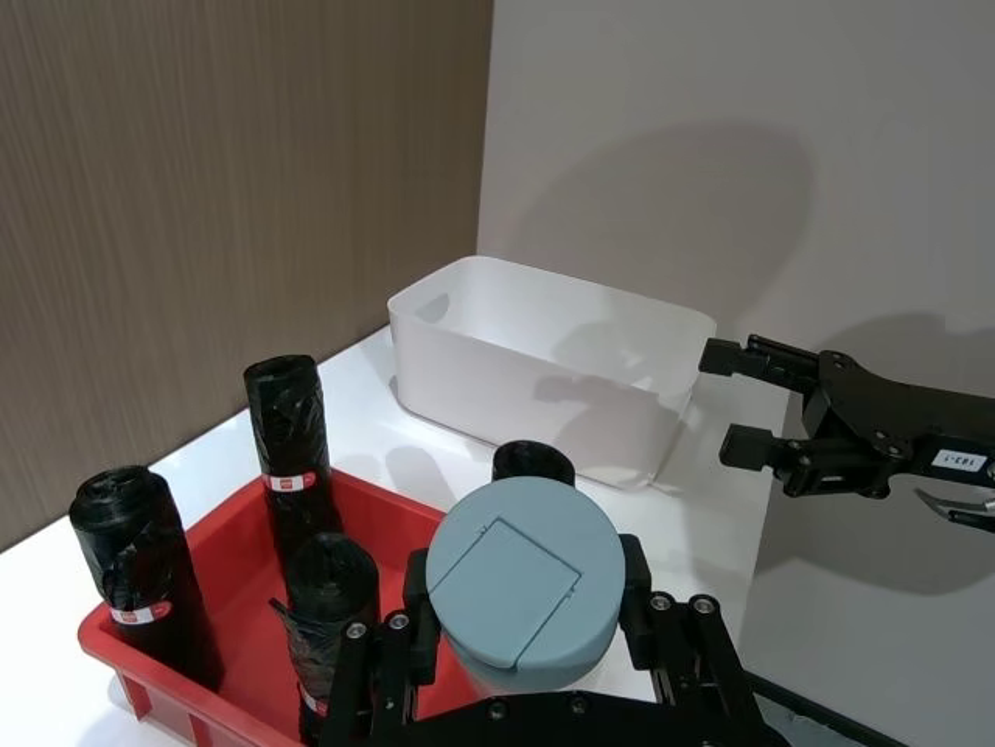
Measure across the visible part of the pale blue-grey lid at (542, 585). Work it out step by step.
Actual span ≈ 5.1 cm
Edges: (426, 585), (624, 585)
Span in the image = 624 − 426 = 198 px
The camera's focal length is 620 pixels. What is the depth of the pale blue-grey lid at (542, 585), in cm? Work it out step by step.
Depth = focal length × actual span ÷ span in the image = 620 × 5.1 ÷ 198 = 16.0 cm
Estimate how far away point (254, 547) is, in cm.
42.5
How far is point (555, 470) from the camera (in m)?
0.328
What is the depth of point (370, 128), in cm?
66.6
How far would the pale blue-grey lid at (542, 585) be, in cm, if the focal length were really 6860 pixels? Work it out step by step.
Depth = focal length × actual span ÷ span in the image = 6860 × 5.1 ÷ 198 = 176.7 cm
